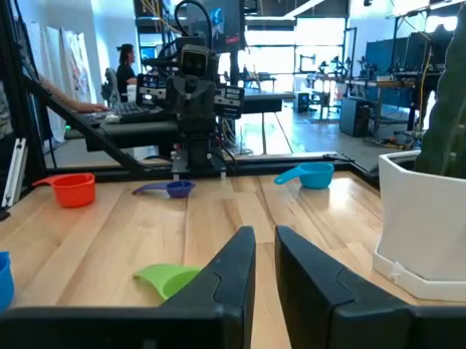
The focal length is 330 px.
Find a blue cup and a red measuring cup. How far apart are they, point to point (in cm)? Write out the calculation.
Blue cup: at (313, 173), depth ≈ 66.5 cm
Red measuring cup: at (72, 186), depth ≈ 59.2 cm
Offset in the image plane ≈ 45.7 cm
Depth offset = 66.5 - 59.2 = 7.3 cm
Total distance = √(offset in the image plane² + depth offset²) = √(45.7² + 7.3²) = 46.3 cm
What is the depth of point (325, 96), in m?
5.341
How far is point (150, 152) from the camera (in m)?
1.030
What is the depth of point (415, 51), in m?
4.403
